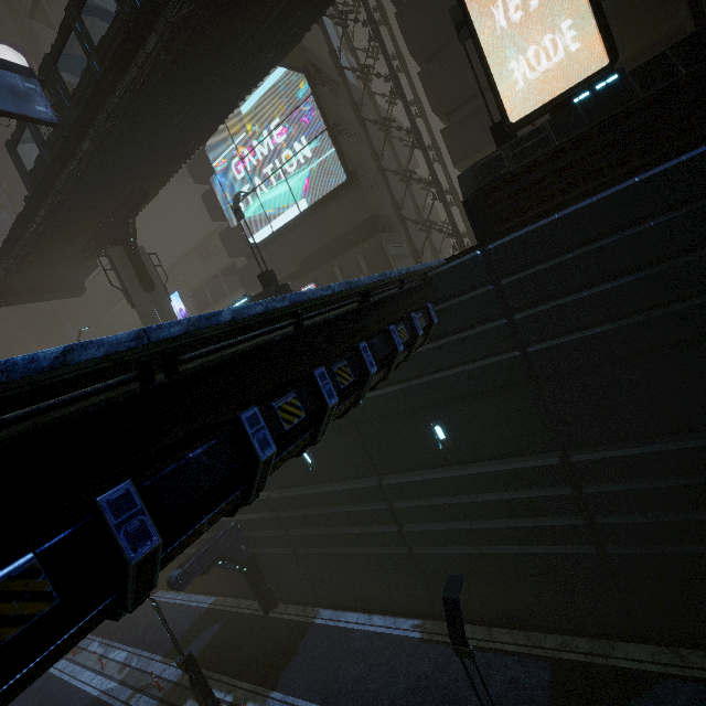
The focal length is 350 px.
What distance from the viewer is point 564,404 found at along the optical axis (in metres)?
9.27

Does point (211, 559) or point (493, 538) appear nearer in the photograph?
point (493, 538)

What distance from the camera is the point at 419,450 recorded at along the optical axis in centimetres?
1170

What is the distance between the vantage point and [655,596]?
9.56 meters

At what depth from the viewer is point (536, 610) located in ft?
37.3

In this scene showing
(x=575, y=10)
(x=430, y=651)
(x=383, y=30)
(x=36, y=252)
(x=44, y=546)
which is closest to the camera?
(x=44, y=546)

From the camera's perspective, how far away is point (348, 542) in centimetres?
1420

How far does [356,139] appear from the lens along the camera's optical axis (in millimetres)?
23953

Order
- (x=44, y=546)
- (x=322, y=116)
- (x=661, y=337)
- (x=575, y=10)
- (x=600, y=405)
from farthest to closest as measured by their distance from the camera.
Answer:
(x=322, y=116) → (x=575, y=10) → (x=600, y=405) → (x=661, y=337) → (x=44, y=546)

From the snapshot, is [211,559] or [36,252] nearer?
[211,559]

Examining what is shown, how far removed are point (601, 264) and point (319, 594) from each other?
56.4 feet

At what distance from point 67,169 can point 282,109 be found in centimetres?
1198

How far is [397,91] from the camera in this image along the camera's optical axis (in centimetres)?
1889

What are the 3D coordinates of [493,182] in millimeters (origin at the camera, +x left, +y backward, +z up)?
(-3533, -8867, 4281)

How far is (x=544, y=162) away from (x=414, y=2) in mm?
15354

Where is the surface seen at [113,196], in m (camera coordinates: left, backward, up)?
(13.36, -19.66, 8.69)

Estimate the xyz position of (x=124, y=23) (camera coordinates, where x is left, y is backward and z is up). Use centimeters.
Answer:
(800, -1234, 1151)

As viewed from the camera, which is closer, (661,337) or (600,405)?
(661,337)

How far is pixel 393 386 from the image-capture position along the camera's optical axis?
11.3m

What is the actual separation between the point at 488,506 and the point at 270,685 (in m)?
11.3

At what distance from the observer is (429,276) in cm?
972

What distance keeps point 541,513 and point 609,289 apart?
21.2ft

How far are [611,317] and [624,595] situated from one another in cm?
805
